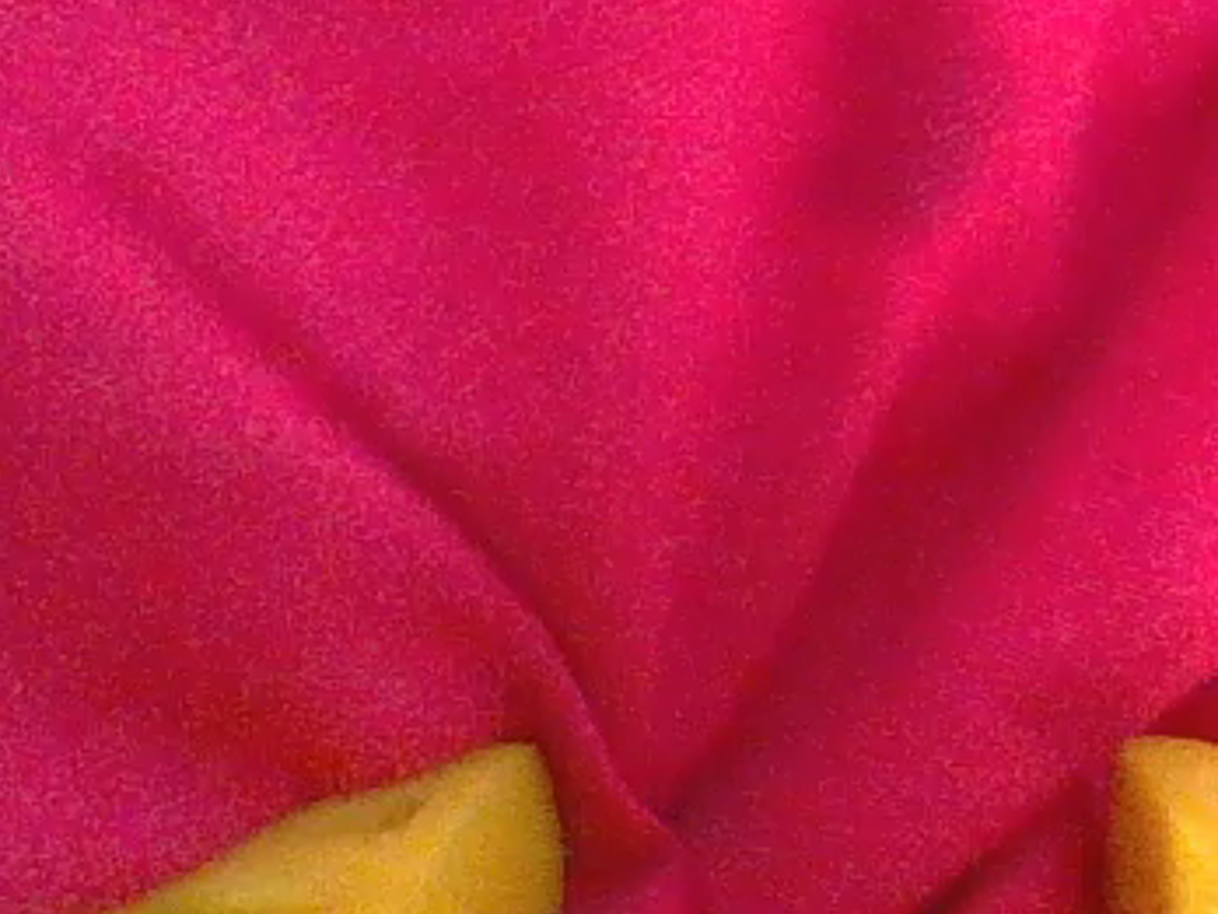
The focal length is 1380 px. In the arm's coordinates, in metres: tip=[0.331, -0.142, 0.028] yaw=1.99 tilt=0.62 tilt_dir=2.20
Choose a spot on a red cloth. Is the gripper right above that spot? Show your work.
Red cloth: pixel (813, 138)
Where the gripper would land: (817, 812)
Error right in the picture ≈ 0.005 m
Error up in the picture ≈ 0.045 m
Picture right, in the arm's axes = (cos(yaw), sin(yaw)) = (cos(1.99), sin(1.99)) = (-0.407, 0.913)
Picture up, in the arm's axes = (-sin(yaw), cos(yaw)) = (-0.913, -0.407)
Move = error right · picture right + error up · picture up = 0.005 · (-0.407, 0.913) + 0.045 · (-0.913, -0.407) = (-0.043, -0.014) m
Target = tip + move = (0.331, -0.142) + (-0.043, -0.014) = (0.288, -0.156) m
Length of the move = √((-0.043)² + (-0.014)²) = 0.045 m
Lined up (within 0.02 m)? 0.045 ≥ 0.02, so no
